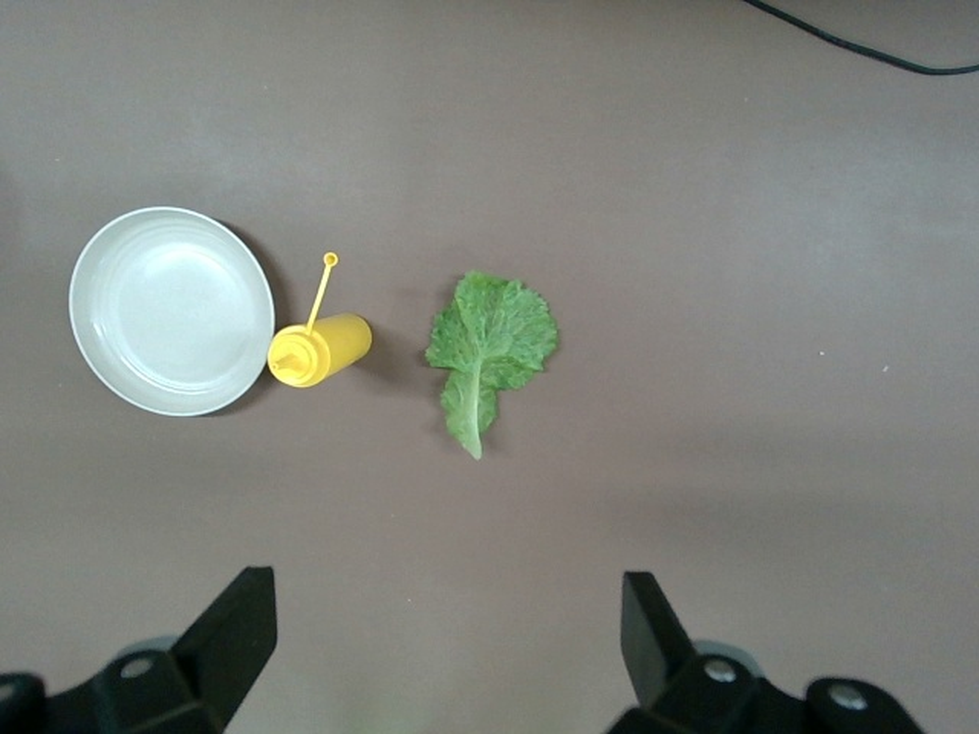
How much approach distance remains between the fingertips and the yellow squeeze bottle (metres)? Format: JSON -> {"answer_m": 0.278}
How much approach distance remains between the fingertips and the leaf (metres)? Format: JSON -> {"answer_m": 0.403}
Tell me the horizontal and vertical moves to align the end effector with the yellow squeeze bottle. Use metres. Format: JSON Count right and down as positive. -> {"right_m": -0.120, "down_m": -0.041}
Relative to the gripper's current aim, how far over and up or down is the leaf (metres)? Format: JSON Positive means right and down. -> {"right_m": 0.016, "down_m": -0.046}
